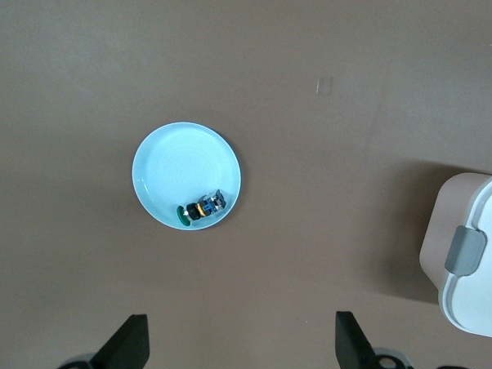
> What is the projected distance from the fingertips to the box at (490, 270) along the approach direction, in cm? Tell me briefly.
24.2 cm ahead.
> Estimate how far the box sits to the left or right of the gripper tips. [cm] Tell me briefly.
Roughly 30.6 cm to the right.
> Across and up/down, how far is the plate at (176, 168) from where the TCP is pointing, in cm? Answer in a sentence.
Go 14.1 cm to the left and 8.2 cm up.
> Along the line the hand is pointing, how far ahead of the fingertips does the plate lie, in cm? Tell me briefly.
Close to 39.0 cm.
